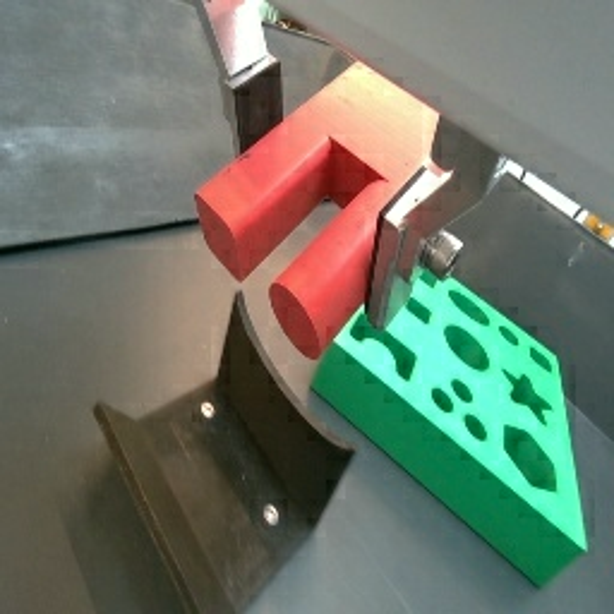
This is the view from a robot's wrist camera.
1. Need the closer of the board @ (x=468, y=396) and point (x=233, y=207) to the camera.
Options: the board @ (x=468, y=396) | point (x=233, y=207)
point (x=233, y=207)
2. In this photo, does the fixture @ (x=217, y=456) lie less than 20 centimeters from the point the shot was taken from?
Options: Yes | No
No
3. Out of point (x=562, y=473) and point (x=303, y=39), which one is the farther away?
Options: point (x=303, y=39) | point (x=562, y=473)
point (x=303, y=39)
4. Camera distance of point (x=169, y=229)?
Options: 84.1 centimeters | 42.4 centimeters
42.4 centimeters
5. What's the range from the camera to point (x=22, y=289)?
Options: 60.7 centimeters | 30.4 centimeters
30.4 centimeters
